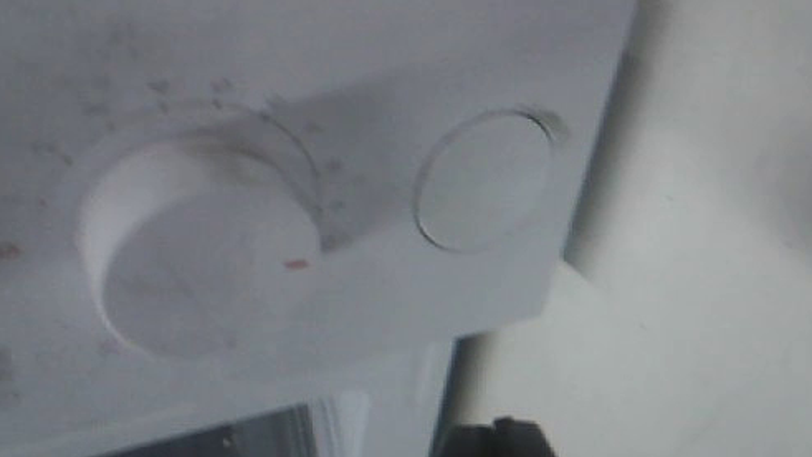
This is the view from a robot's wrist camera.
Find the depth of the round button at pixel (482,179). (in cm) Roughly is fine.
around 18 cm
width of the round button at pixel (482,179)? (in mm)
around 36 mm
